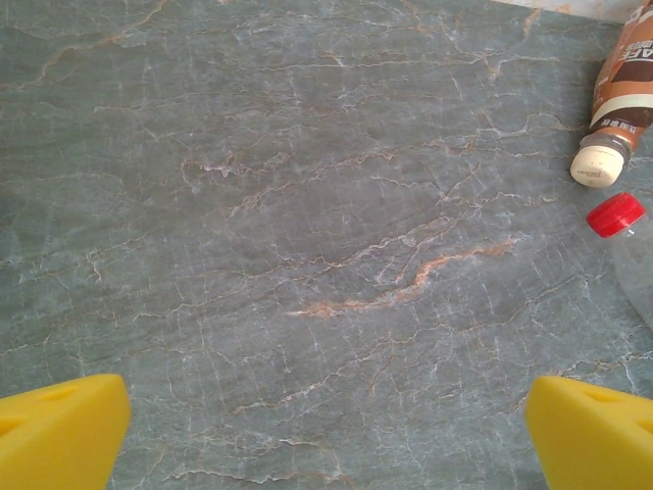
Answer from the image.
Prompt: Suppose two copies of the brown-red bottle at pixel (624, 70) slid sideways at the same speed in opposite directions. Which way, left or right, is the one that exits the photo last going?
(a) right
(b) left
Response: b

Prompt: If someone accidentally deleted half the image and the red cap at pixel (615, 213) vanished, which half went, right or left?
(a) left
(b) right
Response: b

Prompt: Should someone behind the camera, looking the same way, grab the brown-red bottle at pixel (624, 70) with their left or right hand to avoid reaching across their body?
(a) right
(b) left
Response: a

